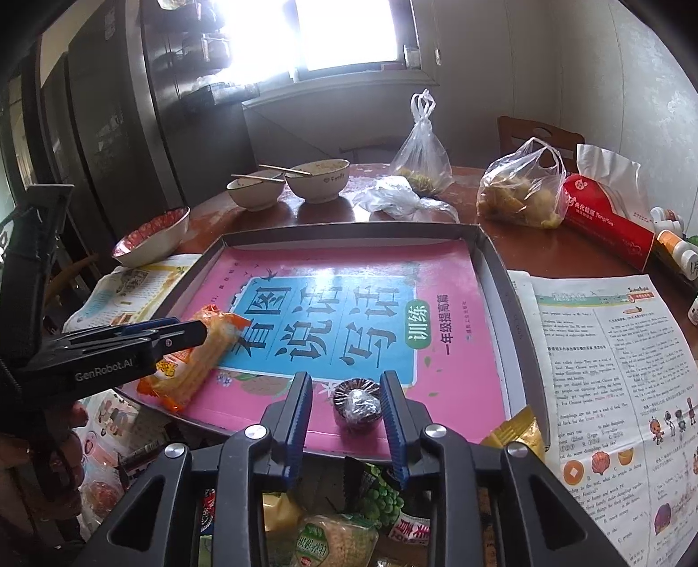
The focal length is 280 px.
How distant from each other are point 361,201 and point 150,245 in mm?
329

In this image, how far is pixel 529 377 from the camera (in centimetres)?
13.3

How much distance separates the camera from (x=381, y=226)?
0.927 feet

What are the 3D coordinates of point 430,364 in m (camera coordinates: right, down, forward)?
(0.055, 0.054, 0.174)

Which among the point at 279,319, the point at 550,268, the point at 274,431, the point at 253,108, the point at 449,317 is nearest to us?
the point at 274,431

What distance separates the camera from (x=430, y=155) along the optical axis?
16.10 inches

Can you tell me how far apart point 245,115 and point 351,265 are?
128.0 cm

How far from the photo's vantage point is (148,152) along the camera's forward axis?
24.82 inches

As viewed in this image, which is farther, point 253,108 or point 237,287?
point 253,108

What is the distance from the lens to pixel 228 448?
0.211 feet

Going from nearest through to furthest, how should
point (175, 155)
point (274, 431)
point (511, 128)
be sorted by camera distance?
point (274, 431) < point (175, 155) < point (511, 128)

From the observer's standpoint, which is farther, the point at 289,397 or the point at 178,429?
the point at 178,429

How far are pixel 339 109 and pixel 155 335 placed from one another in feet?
4.132

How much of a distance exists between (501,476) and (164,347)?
0.181m

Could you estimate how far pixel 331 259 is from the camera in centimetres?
28.7

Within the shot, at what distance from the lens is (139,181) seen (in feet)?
2.307

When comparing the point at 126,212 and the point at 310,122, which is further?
the point at 310,122

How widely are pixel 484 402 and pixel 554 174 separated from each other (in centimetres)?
36.4

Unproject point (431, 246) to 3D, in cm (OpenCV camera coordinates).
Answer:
(8.4, -3.9, 27.3)

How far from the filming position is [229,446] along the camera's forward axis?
6.5cm

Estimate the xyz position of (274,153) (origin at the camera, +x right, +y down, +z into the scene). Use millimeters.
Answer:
(-367, -659, 1236)

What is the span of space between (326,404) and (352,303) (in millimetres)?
93

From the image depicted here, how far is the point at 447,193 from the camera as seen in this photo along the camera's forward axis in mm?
448
